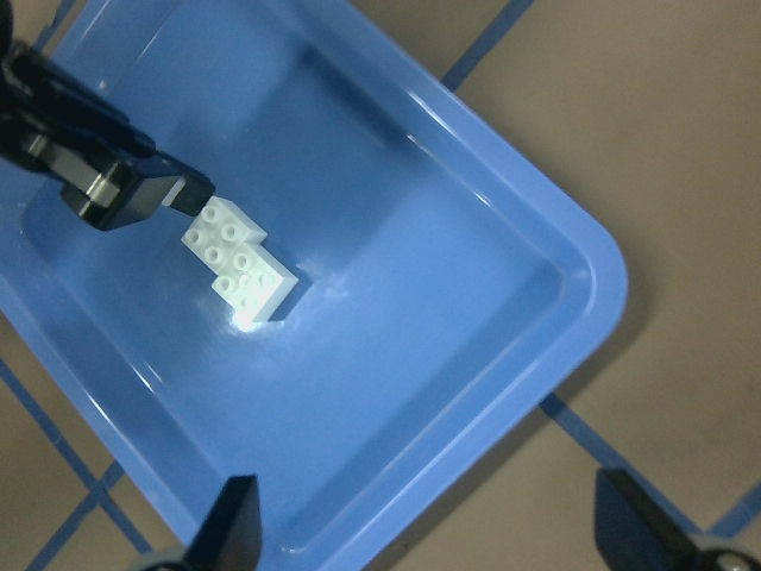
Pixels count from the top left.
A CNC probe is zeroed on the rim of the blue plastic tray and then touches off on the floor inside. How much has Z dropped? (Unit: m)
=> 0.031
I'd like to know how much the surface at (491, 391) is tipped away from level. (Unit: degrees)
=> 72
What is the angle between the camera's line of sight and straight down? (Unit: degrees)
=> 17
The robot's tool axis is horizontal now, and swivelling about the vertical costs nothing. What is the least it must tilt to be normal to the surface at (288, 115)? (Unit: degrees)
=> 90
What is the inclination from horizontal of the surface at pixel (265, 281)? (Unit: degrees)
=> 8
